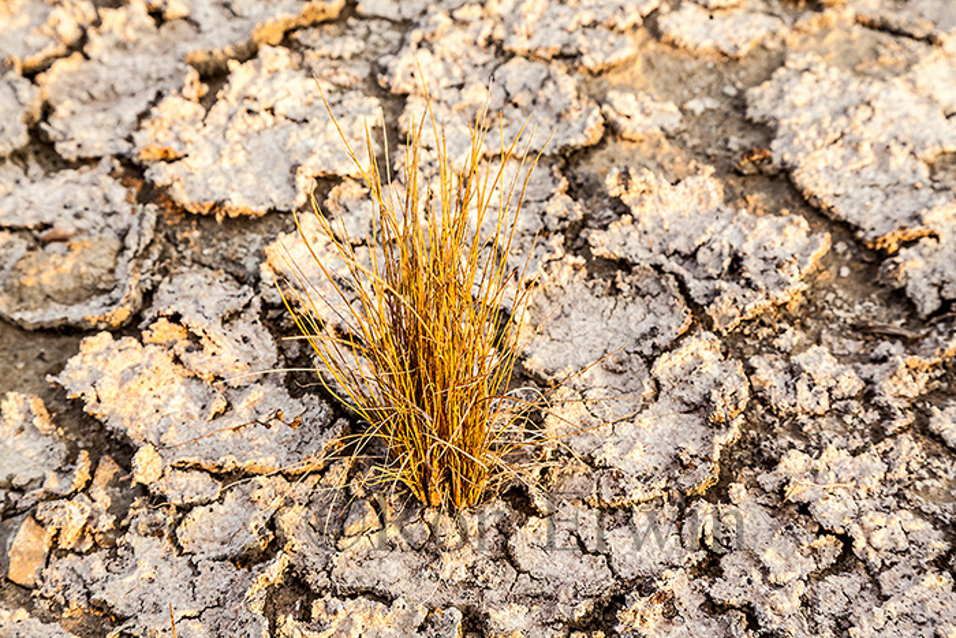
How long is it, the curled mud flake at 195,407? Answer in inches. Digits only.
3.9
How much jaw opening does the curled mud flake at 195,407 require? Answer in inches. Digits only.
2.6
